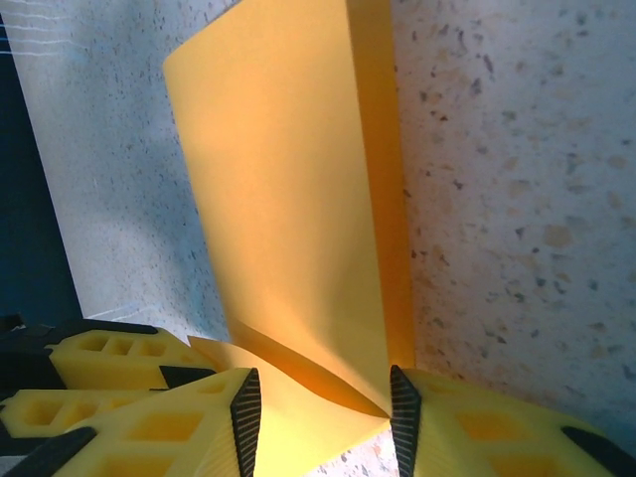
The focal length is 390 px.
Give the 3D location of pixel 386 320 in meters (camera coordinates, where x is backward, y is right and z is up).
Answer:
(-0.090, 0.015, -0.018)

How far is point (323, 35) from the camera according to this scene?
0.081 m

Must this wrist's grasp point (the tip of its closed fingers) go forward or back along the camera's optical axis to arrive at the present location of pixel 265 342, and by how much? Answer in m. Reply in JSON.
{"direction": "forward", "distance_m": 0.044}

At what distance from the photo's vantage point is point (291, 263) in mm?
112

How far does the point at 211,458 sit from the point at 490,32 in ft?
0.273

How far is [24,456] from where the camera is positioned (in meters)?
0.106

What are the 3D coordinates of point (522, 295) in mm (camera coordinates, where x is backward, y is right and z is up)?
(-72, 38, -10)

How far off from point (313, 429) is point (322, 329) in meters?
0.040

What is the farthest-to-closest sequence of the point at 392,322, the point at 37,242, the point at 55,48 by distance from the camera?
1. the point at 37,242
2. the point at 55,48
3. the point at 392,322

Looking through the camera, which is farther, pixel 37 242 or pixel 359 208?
pixel 37 242

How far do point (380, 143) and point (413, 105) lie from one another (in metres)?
0.010

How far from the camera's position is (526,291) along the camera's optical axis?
0.072 m

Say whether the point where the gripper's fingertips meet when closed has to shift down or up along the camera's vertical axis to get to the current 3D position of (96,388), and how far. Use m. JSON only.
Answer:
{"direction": "down", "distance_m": 0.021}

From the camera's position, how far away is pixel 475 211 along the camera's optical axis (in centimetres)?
7.6

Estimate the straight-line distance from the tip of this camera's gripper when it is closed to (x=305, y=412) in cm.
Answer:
3.9

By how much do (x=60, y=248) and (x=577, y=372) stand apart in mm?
722

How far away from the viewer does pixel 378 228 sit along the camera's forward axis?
86mm

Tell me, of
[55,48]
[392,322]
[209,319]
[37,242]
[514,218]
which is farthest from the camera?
[37,242]

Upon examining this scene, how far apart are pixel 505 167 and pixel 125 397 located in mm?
134

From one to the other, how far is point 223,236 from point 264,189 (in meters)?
0.038

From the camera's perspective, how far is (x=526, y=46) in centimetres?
6.2

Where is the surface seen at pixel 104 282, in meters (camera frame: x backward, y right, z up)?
(-0.405, -0.225, -0.042)

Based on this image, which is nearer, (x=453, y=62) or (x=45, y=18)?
(x=453, y=62)

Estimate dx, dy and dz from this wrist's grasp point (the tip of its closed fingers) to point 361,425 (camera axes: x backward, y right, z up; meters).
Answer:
(-0.014, 0.010, -0.016)

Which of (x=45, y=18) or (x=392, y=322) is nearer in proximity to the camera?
(x=392, y=322)

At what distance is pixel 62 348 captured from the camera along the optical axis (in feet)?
0.486

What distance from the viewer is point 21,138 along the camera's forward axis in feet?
1.881
